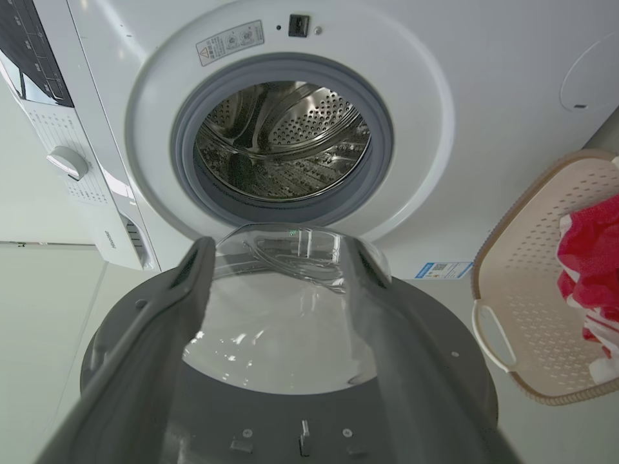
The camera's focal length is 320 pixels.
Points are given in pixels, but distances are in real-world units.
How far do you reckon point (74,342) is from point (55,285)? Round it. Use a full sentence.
The distance from point (74,342) to point (55,285) is 29 centimetres.
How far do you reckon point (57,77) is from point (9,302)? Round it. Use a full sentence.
The distance from point (57,77) to point (9,302) is 122 centimetres.
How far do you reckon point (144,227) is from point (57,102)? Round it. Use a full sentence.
The distance from point (144,227) to point (57,102) is 25 centimetres.
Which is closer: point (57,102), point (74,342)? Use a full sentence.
Weighing point (57,102) against point (74,342) for camera distance, the nearer is point (57,102).
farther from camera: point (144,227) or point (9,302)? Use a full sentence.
When point (144,227) and point (9,302) are compared by camera distance, the farther is point (9,302).
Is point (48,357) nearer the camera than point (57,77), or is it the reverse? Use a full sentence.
Point (48,357) and point (57,77) differ in depth, and the closer of them is point (57,77).
